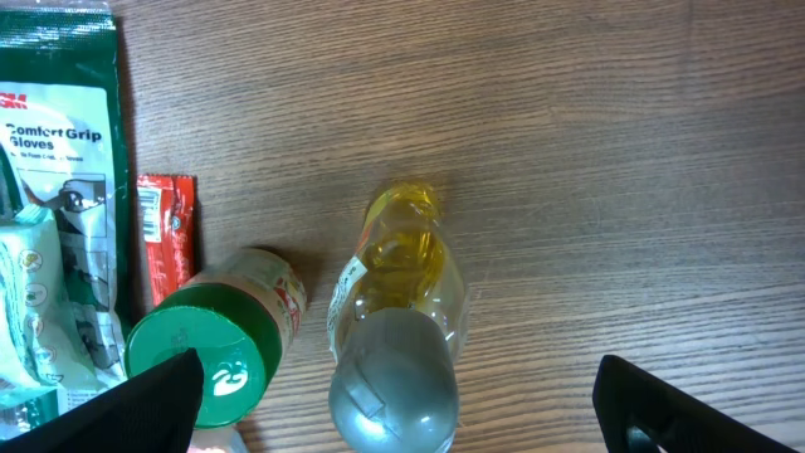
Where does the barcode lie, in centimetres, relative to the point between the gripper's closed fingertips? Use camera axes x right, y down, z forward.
(-14.8, -5.4, 14.7)
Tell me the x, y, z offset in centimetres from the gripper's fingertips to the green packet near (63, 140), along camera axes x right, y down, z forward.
(-18.7, -8.3, 13.1)
